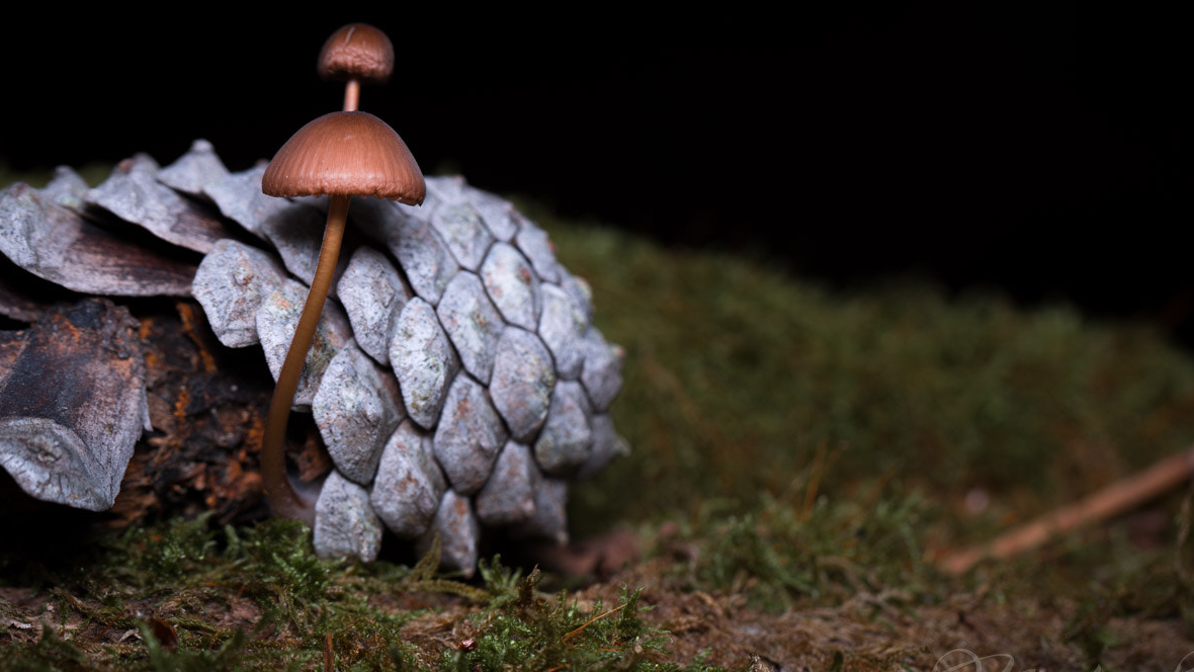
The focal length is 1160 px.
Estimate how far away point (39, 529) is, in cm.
13.3
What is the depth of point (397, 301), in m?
0.142
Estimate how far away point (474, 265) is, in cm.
15.0
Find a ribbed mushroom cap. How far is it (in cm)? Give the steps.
Location: (345, 160)
Edge pixels: (273, 159), (420, 169)
Apparent size = √((420 - 273)² + (169 - 159)²) = 147 px
Actual size ≈ 1.6 cm
Depth = focal length × actual size / apparent size = 1160 × 1.6 / 147 = 12.6 cm
